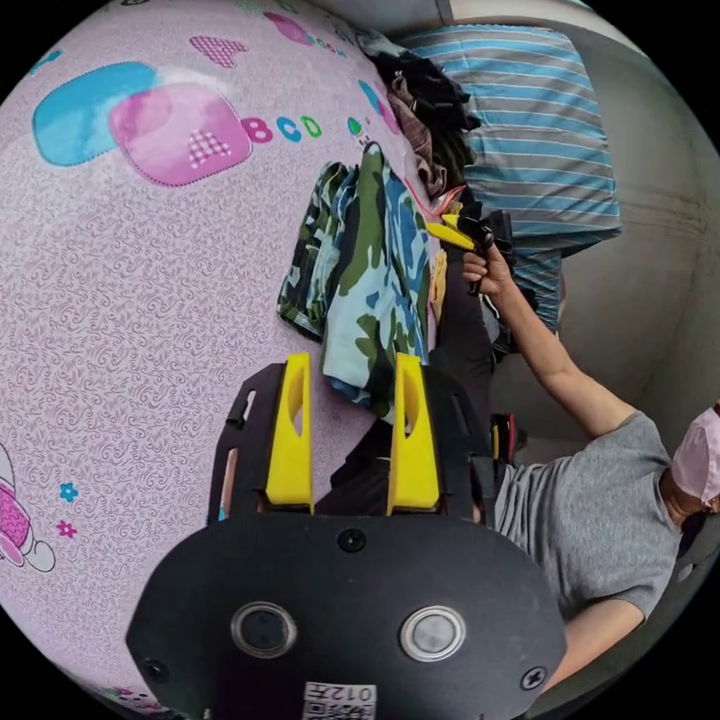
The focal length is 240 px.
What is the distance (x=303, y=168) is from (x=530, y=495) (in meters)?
0.705

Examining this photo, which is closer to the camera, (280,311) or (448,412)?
(448,412)

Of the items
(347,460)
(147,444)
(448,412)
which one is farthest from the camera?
(347,460)

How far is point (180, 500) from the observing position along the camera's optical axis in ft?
0.473

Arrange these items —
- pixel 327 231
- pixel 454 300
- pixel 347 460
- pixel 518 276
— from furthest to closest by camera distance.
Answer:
pixel 518 276 > pixel 454 300 > pixel 347 460 > pixel 327 231

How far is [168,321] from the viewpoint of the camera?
0.477ft

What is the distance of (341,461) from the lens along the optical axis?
330 millimetres

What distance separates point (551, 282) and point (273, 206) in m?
1.753

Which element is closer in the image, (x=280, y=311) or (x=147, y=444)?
(x=147, y=444)

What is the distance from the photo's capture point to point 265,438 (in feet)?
0.249

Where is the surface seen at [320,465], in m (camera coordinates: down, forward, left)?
(0.138, 0.291, 0.050)

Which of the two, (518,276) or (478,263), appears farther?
(518,276)

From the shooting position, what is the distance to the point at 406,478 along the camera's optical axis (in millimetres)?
67

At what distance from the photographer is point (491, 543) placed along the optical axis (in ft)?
0.145

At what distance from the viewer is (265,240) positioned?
21.9 centimetres

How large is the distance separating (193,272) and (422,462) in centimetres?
20.7

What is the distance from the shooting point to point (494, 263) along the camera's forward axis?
38.3cm

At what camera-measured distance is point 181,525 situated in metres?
0.139

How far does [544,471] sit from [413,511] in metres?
0.577

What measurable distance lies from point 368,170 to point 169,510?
405mm

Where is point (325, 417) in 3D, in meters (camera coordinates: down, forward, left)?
(0.074, 0.301, 0.044)

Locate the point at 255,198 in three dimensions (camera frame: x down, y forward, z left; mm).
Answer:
(-169, 202, 106)

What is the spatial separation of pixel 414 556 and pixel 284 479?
42mm
